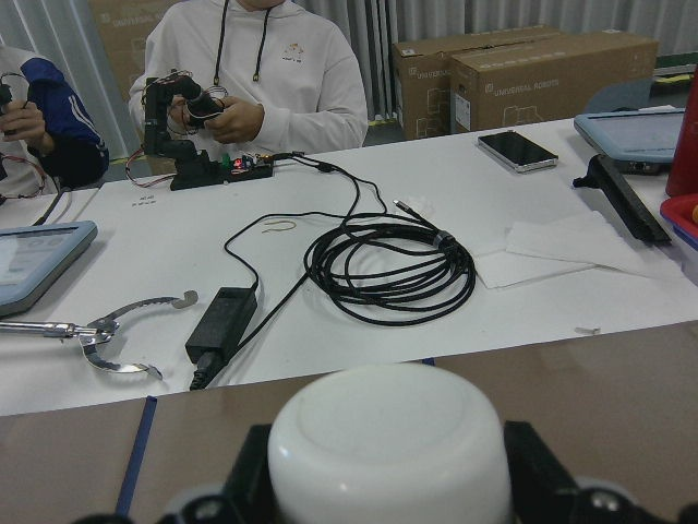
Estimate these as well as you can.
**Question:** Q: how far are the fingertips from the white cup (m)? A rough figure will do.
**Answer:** 0.05 m

